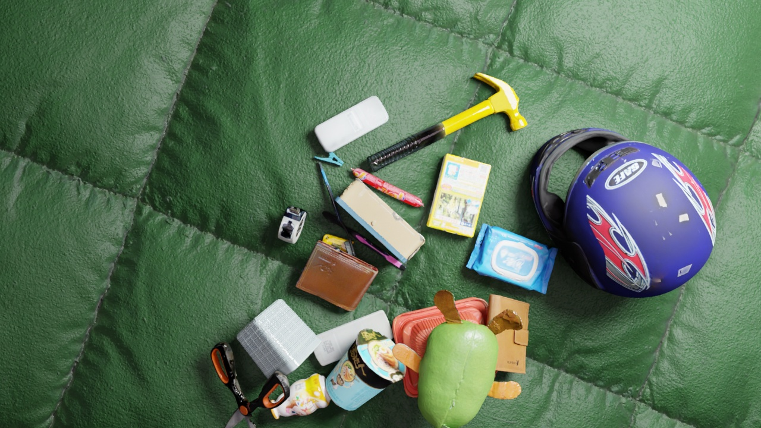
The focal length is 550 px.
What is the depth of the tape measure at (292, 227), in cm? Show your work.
Edges: (298, 207), (286, 241)
Real span across the view ≈ 6.6 cm
Span in the image = √((298 - 286)² + (241 - 207)²) = 36 px
Depth = focal length · real span / span in the image = 550 · 6.6 / 36 = 100.8 cm
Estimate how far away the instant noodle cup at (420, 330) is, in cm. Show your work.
Edges: (486, 301), (404, 390)
Real span across the view ≈ 22.1 cm
Span in the image = √((486 - 404)² + (390 - 301)²) = 121 px
Depth = focal length · real span / span in the image = 550 · 22.1 / 121 = 100.5 cm
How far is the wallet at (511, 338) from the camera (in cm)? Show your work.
Edges: (508, 297), (506, 372)
Real span across the view ≈ 13.5 cm
Span in the image = √((508 - 506)² + (372 - 297)²) = 75 px
Depth = focal length · real span / span in the image = 550 · 13.5 / 75 = 99.0 cm
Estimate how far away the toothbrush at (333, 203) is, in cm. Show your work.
Edges: (318, 162), (353, 253)
Real span across the view ≈ 18.0 cm
Span in the image = √((353 - 318)² + (253 - 162)²) = 97 px
Depth = focal length · real span / span in the image = 550 · 18.0 / 97 = 102.1 cm
